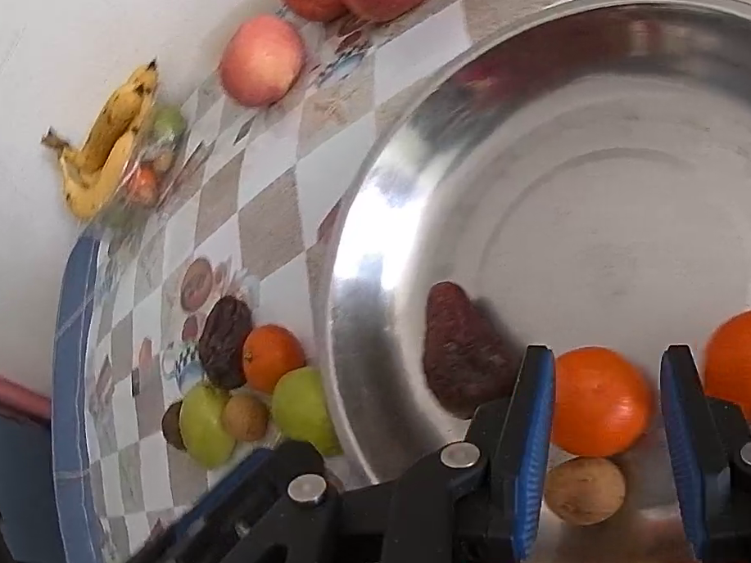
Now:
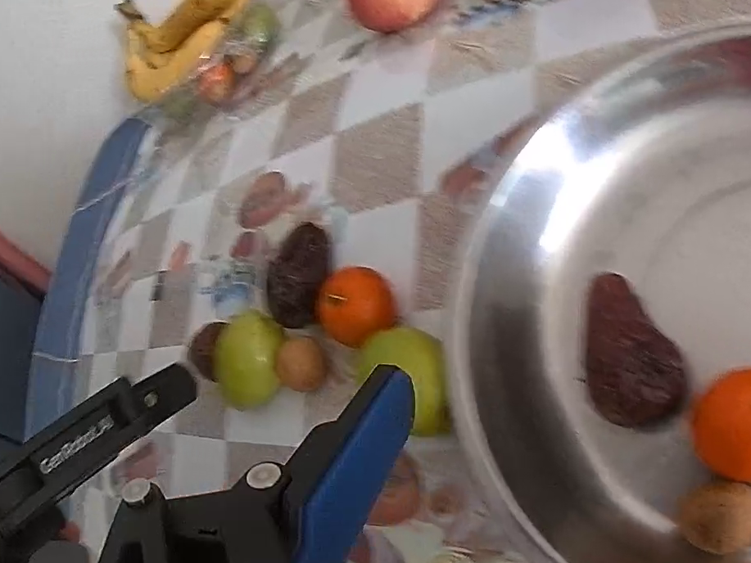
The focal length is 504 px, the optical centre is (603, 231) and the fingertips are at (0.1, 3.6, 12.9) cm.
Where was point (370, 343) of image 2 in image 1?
[276, 390]
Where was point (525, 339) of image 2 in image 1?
[387, 358]
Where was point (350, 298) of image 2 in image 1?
[259, 354]
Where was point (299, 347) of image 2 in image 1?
[238, 404]
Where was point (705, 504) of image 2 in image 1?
[567, 482]
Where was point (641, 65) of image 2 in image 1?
[438, 87]
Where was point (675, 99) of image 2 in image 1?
[483, 107]
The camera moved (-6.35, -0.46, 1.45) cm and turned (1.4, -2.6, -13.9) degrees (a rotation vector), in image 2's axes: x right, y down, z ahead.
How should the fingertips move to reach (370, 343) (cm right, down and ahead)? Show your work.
In image 1: (276, 390)
Lens distortion: too large to triangulate
Depth by eye: about 17.9 cm
Right of the camera: about -9.1 cm
Down from the camera: about 4.4 cm
From the fingertips = (right, down, depth) - fingertips = (-9.1, 4.4, 17.9) - (0.1, 3.6, 12.9) = (-9.2, 0.8, 5.0) cm
Would the fingertips close on that exact spot? no
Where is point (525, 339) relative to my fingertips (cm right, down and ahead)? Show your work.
In image 1: (387, 358)
Lens distortion: too large to triangulate
Depth by eye: about 18.4 cm
Right of the camera = (x - centre x) * depth / focal length = (525 - 603) * 18.4 / 504 = -2.8 cm
Down from the camera = (y - centre y) * depth / focal length = (339 - 231) * 18.4 / 504 = 3.9 cm
From the fingertips = (right, down, depth) - fingertips = (-2.8, 3.9, 18.4) - (0.1, 3.6, 12.9) = (-2.9, 0.3, 5.5) cm
Would the fingertips close on that exact spot? no
